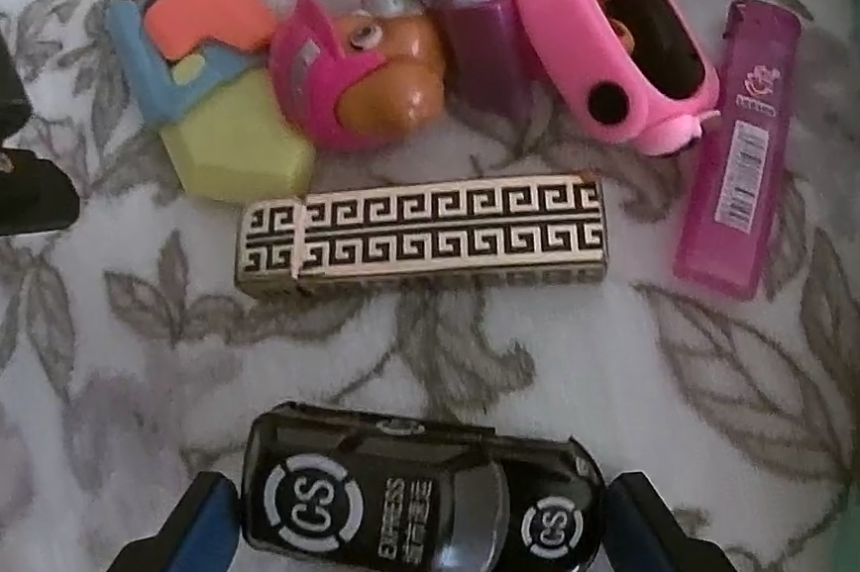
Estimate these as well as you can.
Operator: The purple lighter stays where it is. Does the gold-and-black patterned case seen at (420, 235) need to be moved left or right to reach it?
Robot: Right.
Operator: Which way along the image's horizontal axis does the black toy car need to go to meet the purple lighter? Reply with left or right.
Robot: Right.
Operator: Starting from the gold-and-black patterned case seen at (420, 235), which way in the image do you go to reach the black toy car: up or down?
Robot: Down.
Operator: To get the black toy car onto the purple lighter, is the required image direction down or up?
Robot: Up.
